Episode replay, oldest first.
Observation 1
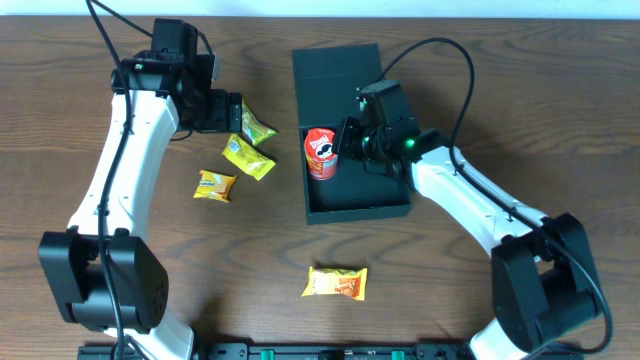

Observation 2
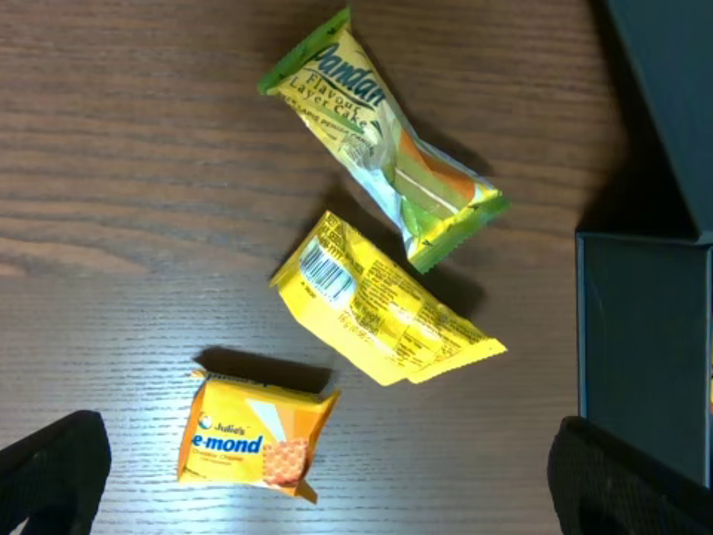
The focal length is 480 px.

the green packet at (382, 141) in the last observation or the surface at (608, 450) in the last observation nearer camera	the surface at (608, 450) in the last observation
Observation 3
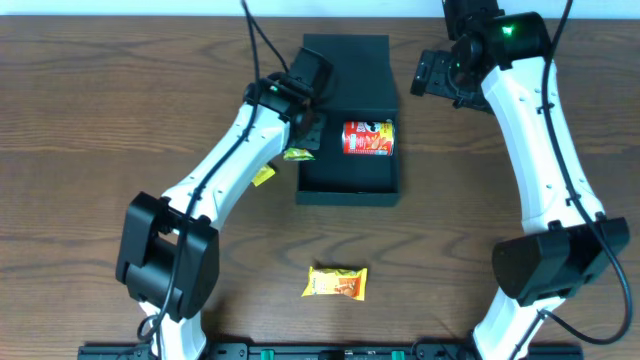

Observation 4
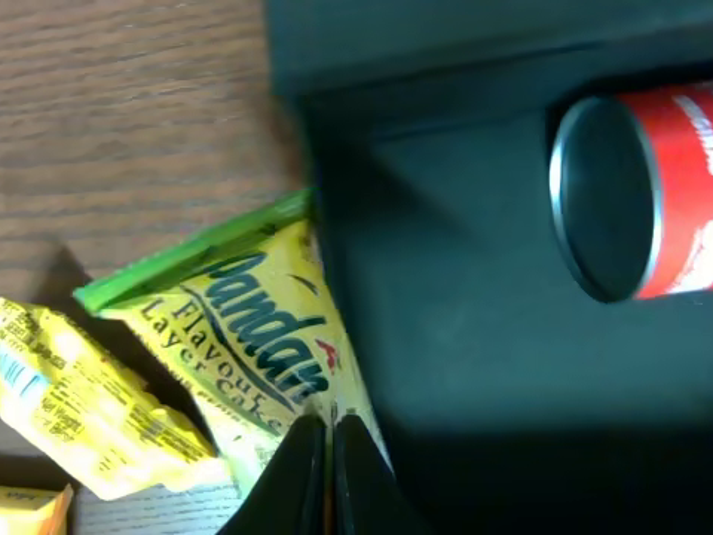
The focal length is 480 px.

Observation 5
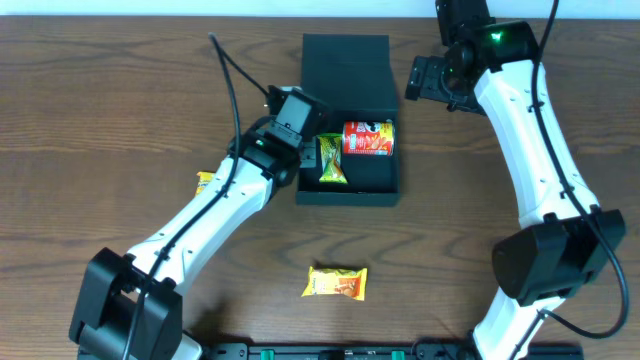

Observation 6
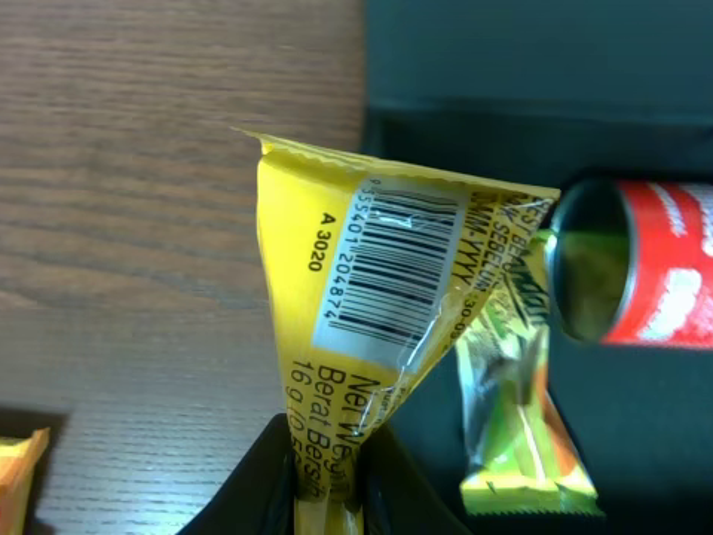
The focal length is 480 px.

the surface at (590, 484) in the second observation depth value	8.4 centimetres
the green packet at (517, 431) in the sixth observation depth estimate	19.9 centimetres
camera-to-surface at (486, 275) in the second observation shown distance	26.5 centimetres
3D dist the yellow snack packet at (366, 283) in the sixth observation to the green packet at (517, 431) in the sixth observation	15.0 centimetres
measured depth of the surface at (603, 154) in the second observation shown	26.5 centimetres
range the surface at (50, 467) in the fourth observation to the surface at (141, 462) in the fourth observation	6.7 centimetres
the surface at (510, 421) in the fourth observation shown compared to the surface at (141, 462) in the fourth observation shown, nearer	the surface at (141, 462) in the fourth observation shown
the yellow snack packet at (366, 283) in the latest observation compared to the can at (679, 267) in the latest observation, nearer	the yellow snack packet
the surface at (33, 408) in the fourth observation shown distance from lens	17.7 centimetres
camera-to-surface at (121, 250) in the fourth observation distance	20.1 centimetres
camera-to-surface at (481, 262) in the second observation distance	26.3 centimetres
